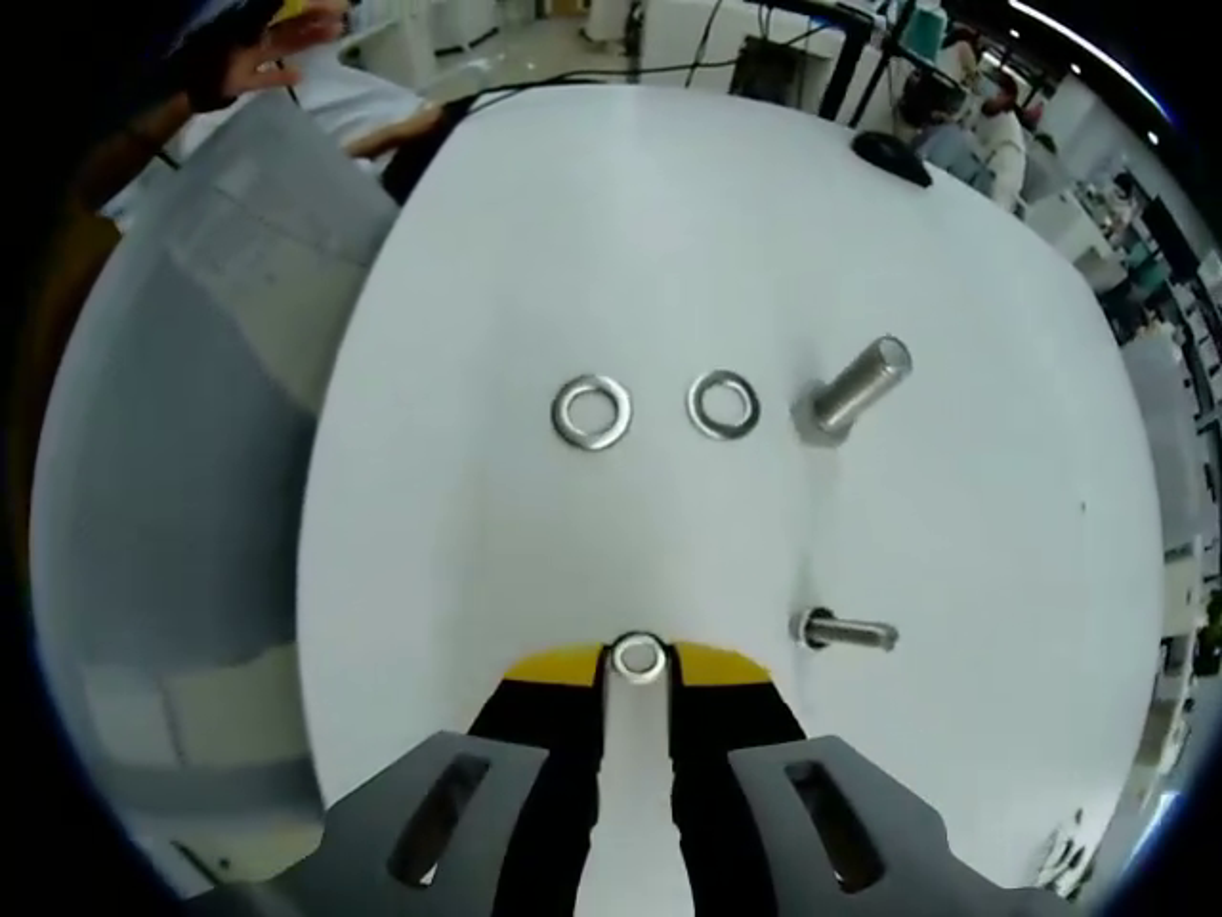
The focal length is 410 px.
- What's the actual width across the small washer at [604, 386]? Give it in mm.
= 34
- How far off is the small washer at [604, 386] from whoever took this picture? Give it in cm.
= 18.1
